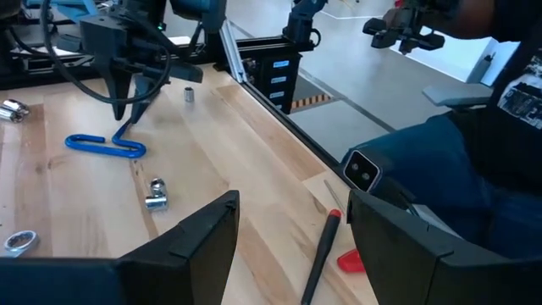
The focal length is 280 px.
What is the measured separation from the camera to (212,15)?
1.126 feet

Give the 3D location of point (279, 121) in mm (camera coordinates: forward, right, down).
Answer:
(455, 10, -55)

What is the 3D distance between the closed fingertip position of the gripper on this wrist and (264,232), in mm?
193

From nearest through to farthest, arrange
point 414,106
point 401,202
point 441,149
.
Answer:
point 401,202 → point 441,149 → point 414,106

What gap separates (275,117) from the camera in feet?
1.529

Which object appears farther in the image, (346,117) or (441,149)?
(346,117)

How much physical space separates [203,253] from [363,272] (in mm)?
248

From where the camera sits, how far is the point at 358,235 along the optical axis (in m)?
0.097

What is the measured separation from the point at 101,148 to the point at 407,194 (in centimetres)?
38.0

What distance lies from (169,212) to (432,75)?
10.953 feet

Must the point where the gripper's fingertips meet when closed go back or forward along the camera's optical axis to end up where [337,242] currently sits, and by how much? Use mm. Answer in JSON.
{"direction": "forward", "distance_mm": 181}

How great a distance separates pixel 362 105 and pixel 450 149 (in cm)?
163.0

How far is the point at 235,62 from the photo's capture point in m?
0.550

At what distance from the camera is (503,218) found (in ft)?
2.006

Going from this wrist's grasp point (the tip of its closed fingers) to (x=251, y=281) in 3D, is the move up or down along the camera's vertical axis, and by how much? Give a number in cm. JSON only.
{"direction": "down", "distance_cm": 9.7}

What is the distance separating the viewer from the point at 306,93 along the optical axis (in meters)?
2.246

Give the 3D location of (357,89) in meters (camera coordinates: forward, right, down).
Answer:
(2.441, 0.758, -0.584)

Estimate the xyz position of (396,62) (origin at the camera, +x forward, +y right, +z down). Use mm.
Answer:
(3131, 1423, -1063)

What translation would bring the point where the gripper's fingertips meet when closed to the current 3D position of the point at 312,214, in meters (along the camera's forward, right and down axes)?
(0.207, 0.036, 0.050)

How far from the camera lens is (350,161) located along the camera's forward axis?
1.125ft

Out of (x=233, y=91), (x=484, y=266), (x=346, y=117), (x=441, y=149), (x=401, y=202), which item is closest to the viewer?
(x=484, y=266)

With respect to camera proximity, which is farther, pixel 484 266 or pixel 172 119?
pixel 172 119

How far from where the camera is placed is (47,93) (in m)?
0.440

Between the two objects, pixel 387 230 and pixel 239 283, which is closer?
pixel 387 230

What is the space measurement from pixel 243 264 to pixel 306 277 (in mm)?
61

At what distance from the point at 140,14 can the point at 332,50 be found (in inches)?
122.94

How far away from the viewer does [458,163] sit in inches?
25.84
